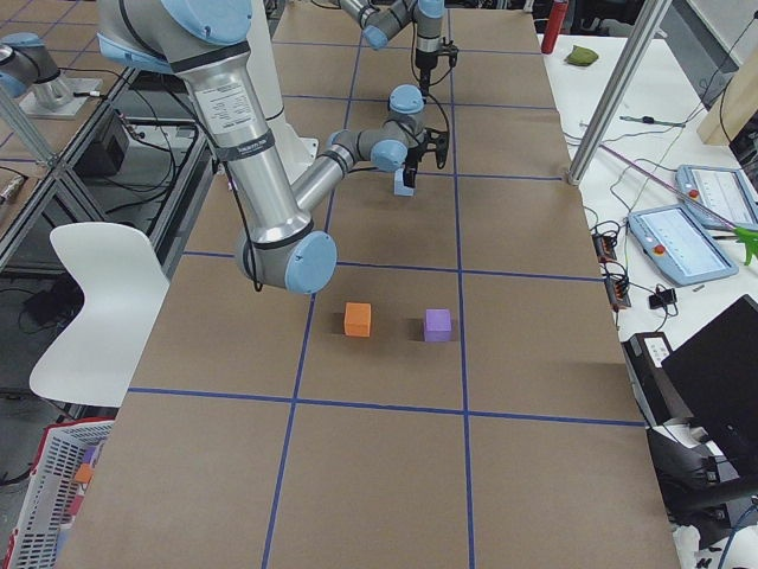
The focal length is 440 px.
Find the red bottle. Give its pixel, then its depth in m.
(554, 25), 1.987 m
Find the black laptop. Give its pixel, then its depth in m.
(715, 371), 0.862 m
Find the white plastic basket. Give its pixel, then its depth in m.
(43, 519), 1.490 m
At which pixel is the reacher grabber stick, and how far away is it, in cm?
(749, 234), 134.7 cm
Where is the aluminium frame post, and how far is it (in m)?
(648, 27), 1.020 m
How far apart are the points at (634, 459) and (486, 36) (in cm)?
182.3
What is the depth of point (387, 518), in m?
0.88
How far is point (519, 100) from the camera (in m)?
1.71
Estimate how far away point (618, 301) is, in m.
1.27
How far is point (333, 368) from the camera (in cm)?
106.3
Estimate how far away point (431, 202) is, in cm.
139.1
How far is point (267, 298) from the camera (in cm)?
117.6
